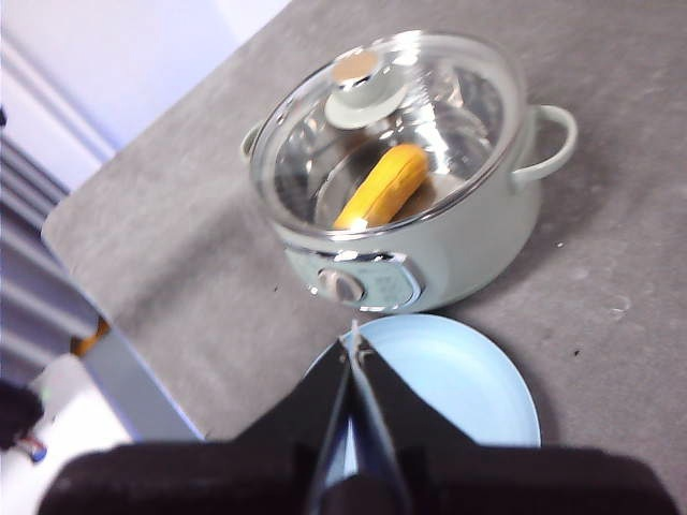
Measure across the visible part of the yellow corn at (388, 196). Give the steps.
True size ≈ 4.2 cm
Opposite edges: (366, 179), (402, 206)
Size in pixels = √((402 − 366)² + (206 − 179)²) = 45 px
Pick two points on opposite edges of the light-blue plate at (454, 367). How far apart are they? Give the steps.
True size ≈ 15.1 cm
Opposite edges: (389, 316), (539, 435)
Size in pixels = √((539 − 389)² + (435 − 316)²) = 191 px
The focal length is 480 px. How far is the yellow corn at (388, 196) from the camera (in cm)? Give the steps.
Depth = focal length × true size ÷ size in pixels = 480 × 4.2 ÷ 45 = 44.8 cm
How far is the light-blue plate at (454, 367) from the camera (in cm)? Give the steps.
Depth = focal length × true size ÷ size in pixels = 480 × 15.1 ÷ 191 = 37.9 cm
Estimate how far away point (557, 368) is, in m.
0.380
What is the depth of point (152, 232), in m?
0.665
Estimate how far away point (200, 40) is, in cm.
139.6
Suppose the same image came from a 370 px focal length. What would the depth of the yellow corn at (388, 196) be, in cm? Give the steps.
Depth = focal length × true size ÷ size in pixels = 370 × 4.2 ÷ 45 = 34.5 cm
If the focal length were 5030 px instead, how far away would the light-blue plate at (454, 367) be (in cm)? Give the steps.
Depth = focal length × true size ÷ size in pixels = 5030 × 15.1 ÷ 191 = 397.7 cm
